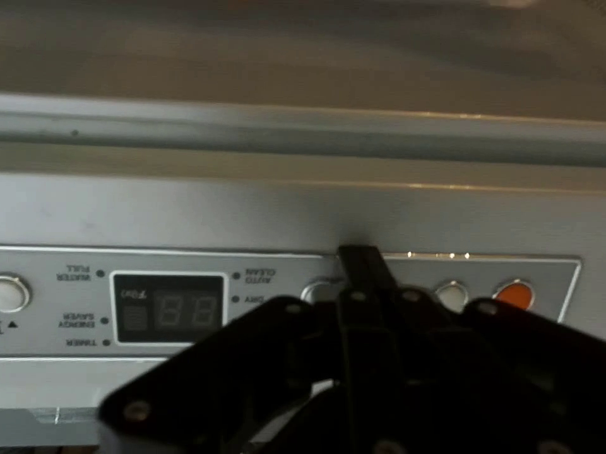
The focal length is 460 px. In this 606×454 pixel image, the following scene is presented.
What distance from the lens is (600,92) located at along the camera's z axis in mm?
197

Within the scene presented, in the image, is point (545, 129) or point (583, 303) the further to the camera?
point (583, 303)

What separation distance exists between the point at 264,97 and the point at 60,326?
0.372ft

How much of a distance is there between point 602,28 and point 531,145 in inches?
4.90

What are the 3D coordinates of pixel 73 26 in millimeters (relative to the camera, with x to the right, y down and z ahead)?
(-95, -83, 185)

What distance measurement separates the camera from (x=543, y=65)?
0.212 m

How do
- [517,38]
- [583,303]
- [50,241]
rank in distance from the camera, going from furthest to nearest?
[517,38], [583,303], [50,241]

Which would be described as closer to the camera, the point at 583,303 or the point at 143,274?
the point at 143,274

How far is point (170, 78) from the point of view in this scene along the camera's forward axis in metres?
0.163

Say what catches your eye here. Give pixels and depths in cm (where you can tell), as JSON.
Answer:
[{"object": "dark display", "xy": [171, 308], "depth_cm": 17.2}, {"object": "orange button", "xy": [515, 294]}, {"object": "silver button", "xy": [318, 291], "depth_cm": 17.7}]

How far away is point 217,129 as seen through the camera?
0.530 ft

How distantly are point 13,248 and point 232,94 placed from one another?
9.3 centimetres

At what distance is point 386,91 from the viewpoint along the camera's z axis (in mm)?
176

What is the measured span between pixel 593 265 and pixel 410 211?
8.1 centimetres

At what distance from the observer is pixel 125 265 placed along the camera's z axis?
162 mm

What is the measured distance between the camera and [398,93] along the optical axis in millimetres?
176

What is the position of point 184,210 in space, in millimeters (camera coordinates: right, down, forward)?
(-41, -6, 157)

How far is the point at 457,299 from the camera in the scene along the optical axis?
18.8cm
